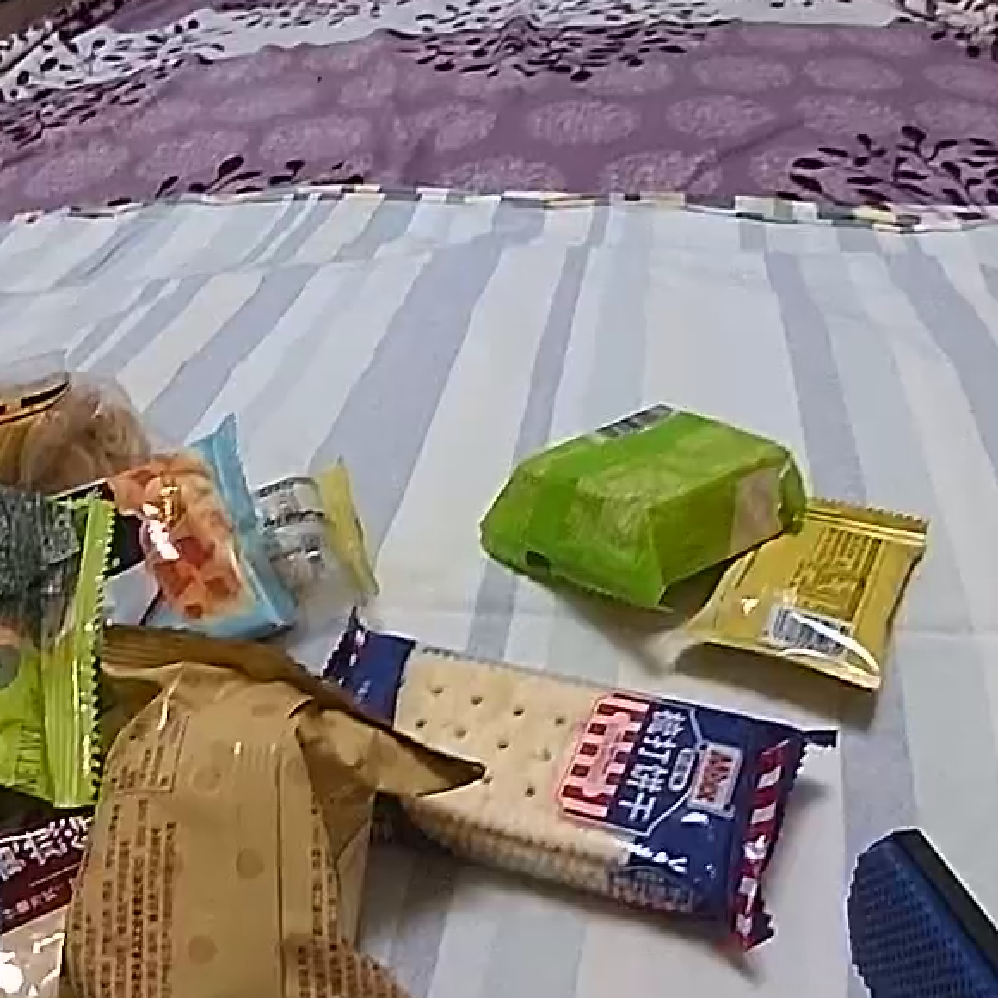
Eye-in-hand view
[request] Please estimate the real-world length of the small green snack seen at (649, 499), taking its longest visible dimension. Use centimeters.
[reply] 8.2 cm
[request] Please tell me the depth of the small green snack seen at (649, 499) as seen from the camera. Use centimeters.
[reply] 26.3 cm
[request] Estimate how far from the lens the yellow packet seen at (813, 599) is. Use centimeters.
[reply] 25.9 cm
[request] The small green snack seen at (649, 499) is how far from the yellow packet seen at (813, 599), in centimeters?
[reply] 5.0 cm
